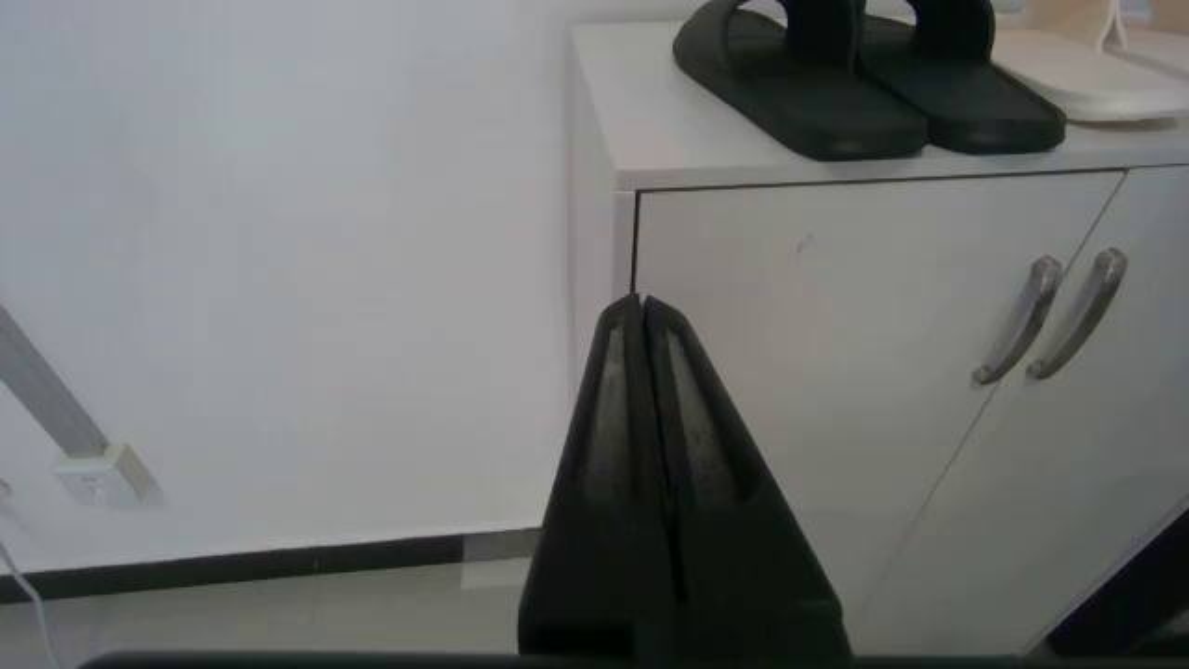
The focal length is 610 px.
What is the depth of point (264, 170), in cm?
57.7
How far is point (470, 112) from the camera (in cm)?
56.8
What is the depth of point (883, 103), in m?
0.320
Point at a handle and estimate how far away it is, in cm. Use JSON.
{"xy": [1111, 261], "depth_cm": 36.2}
